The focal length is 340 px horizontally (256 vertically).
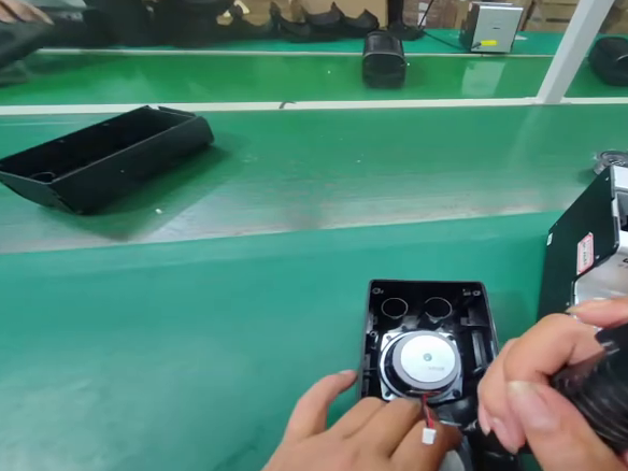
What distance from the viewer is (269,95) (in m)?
1.086

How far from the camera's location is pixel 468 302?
0.278 metres

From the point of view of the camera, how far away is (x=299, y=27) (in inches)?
39.44

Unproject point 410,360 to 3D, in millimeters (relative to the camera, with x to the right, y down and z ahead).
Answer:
(70, 120, 245)

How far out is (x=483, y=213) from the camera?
1.278ft

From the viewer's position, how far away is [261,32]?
3.306ft

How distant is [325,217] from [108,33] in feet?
3.091

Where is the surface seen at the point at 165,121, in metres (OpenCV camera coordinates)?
(-0.201, -0.216, 0.538)

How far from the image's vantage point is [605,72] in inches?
24.97

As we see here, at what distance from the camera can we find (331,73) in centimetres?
103.1

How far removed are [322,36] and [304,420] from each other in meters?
1.178

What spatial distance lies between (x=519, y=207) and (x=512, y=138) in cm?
24.2

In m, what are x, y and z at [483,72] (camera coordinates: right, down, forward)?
(0.516, -0.680, 0.910)

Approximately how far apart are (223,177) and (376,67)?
466 millimetres

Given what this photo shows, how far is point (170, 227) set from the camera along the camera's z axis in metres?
0.458

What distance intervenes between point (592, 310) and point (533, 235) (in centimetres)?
30.7

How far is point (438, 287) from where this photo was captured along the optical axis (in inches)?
11.47
